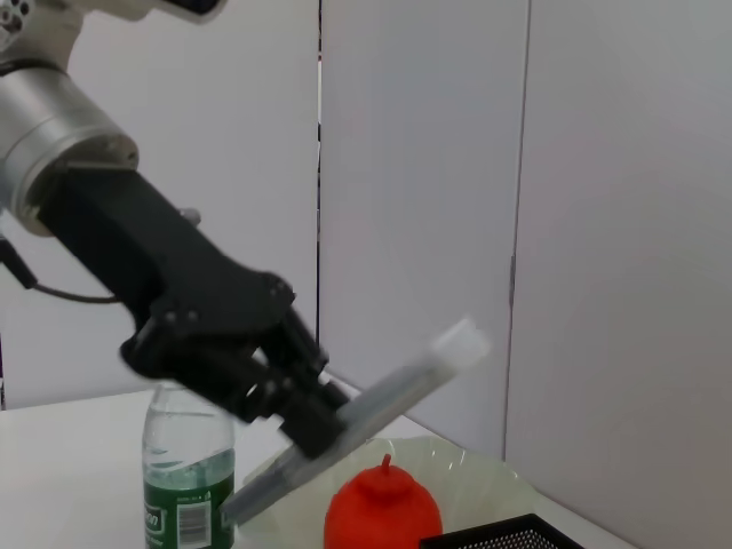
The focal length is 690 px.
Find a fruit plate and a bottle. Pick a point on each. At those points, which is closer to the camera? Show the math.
Fruit plate: pixel (476, 491), depth ~ 55.1 cm
Bottle: pixel (189, 434), depth ~ 44.6 cm
Depths: 44.6 < 55.1
Closer: bottle
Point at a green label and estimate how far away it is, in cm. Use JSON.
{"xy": [181, 517], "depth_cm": 44.4}
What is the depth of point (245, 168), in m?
0.900
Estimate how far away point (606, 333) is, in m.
0.555
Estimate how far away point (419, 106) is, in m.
0.744
